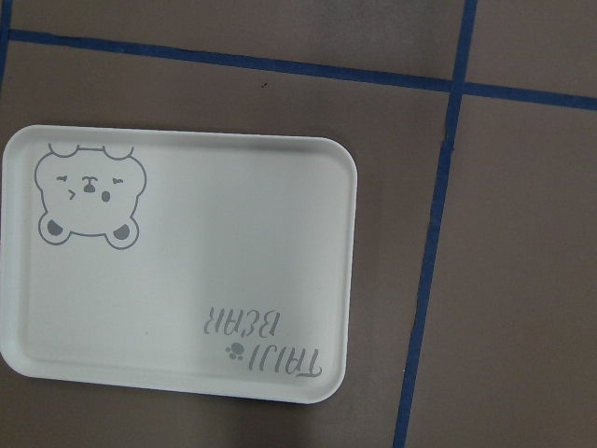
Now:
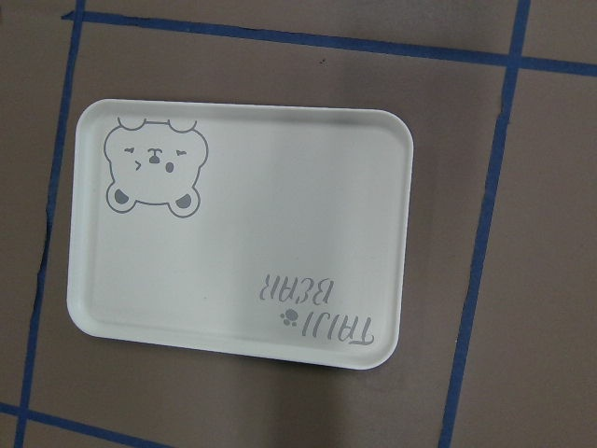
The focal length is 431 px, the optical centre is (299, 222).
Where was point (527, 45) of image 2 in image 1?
[470, 70]
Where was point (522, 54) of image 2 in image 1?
[466, 80]
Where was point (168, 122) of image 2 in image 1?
[103, 149]
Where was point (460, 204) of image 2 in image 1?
[406, 233]
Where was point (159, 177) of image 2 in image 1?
[94, 207]
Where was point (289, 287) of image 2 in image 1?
[234, 320]
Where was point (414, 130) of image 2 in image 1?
[359, 157]
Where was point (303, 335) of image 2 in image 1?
[250, 369]
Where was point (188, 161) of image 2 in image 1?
[126, 189]
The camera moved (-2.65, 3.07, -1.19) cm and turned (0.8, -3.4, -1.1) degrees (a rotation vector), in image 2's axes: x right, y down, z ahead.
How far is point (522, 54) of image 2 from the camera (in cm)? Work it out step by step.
In image 1: (466, 80)
Lens distortion: small
Corrected for the turn = (466, 80) rotated by (-0.8, 3.4, 1.1) degrees = (498, 87)
Disparity in y = 87 - 54 = 33 px
Pixels from centre = 87 - 222 = -135 px
Depth = (focal length · move down - pixels from centre · move ahead) / disparity = (431 · 3.07 - (-135) · (-1.19)) / 33 = (1323.17 - 160.65) / 33 = 1162.52 / 33 = 35.2 cm
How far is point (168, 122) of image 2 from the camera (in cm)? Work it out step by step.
In image 1: (103, 149)
Lens distortion: small
Corrected for the turn = (103, 149) rotated by (-0.8, 3.4, 1.1) degrees = (135, 153)
Disparity in x = 135 - 168 = -33 px
Pixels from centre = 135 - 299 = -164 px
Depth = (focal length · move right - pixels from centre · move ahead) / disparity = (431 · (-2.65) - (-164) · (-1.19)) / (-33) = (-1142.15 - 195.16) / (-33) = -1337.31 / (-33) = 40.5 cm
